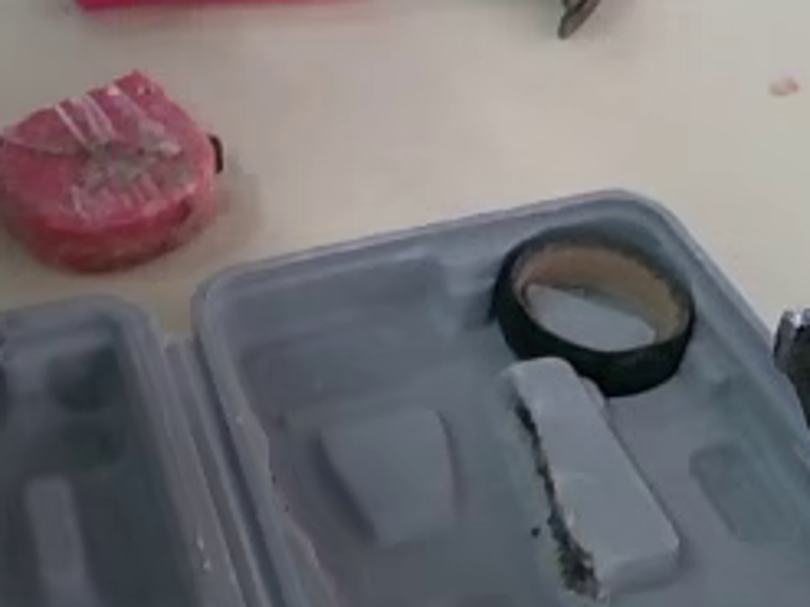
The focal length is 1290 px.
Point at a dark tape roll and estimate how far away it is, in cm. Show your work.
Location: (562, 260)
Opposite edges: (504, 269), (683, 349)
Apparent size = √((683 − 504)² + (349 − 269)²) = 196 px
Actual size ≈ 4.3 cm
Depth = focal length × actual size / apparent size = 1290 × 4.3 / 196 = 28.3 cm
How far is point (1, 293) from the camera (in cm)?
31.7
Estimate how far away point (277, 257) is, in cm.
29.4
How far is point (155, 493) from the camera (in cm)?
25.5
